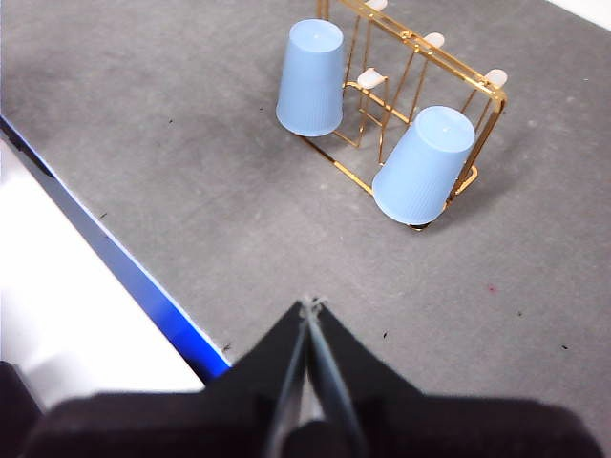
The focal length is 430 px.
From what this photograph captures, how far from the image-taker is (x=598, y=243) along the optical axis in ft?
1.666

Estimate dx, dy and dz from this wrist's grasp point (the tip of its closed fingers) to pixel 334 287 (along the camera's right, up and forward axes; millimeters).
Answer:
(24, -40, 335)

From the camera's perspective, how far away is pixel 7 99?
57.5cm

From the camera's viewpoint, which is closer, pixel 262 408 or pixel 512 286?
pixel 262 408

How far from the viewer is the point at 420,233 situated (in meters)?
0.506

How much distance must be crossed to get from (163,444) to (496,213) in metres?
0.529

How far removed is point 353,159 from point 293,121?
0.328 feet

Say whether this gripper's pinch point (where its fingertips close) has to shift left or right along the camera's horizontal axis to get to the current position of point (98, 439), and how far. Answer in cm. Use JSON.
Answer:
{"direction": "left", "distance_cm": 2.6}

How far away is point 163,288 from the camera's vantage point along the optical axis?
45.8 cm

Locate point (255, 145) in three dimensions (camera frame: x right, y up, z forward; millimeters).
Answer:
(-75, 107, 558)

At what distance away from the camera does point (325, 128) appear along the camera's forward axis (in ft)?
1.659

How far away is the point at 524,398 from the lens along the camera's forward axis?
0.422m

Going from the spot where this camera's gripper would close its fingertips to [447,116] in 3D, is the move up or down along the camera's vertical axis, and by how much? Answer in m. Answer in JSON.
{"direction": "up", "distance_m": 0.129}

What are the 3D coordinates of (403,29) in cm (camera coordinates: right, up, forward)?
(8.8, 19.5, 42.4)

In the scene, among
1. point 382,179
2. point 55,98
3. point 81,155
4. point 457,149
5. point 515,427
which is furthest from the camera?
point 55,98

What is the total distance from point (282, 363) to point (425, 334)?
1.273ft

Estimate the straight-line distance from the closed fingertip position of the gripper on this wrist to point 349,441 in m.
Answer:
0.058

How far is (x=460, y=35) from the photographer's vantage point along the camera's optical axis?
67.8cm

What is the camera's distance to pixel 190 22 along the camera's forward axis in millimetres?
667

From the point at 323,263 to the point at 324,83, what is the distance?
0.195m

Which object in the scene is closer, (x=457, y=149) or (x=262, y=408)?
(x=262, y=408)

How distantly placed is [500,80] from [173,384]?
1.432 ft

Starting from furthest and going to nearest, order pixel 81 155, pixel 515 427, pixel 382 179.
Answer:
pixel 81 155
pixel 382 179
pixel 515 427

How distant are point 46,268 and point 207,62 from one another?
1.157 ft

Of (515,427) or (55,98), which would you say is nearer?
(515,427)

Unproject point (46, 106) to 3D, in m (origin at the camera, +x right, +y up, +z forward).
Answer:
(-0.353, 0.161, 0.572)

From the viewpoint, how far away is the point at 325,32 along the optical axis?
442 mm
